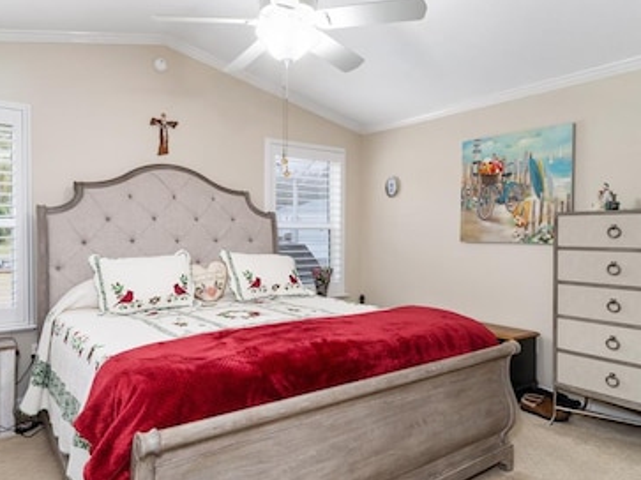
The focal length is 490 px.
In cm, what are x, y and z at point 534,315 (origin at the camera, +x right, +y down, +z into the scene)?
(158, 56, 387)

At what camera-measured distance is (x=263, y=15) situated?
2132 mm

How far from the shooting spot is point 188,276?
325 cm

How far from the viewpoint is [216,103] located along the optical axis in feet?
13.4

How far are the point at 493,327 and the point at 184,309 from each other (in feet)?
7.93

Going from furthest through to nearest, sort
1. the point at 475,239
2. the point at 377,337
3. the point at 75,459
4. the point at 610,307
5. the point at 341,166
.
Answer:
the point at 341,166
the point at 475,239
the point at 610,307
the point at 377,337
the point at 75,459

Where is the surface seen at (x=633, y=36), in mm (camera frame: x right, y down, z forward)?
(1818, -1201, 3093)

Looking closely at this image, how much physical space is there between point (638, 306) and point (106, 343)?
2919 mm

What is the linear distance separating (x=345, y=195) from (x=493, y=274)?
1.67 metres

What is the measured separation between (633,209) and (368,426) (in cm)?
229

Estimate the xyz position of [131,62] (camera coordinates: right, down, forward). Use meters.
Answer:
(-1.45, -1.36, 3.64)

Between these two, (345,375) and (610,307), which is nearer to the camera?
(345,375)

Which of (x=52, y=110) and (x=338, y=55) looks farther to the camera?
(x=52, y=110)

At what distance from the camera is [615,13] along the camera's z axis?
2894mm

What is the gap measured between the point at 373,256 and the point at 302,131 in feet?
4.73

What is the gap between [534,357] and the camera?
3833mm

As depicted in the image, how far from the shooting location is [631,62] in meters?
3.34

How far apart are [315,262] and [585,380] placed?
242 centimetres

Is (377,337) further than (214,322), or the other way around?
(214,322)

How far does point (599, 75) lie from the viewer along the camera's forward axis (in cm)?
350

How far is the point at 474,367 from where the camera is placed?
254cm

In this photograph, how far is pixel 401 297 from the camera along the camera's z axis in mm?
4807

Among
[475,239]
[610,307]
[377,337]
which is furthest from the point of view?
[475,239]
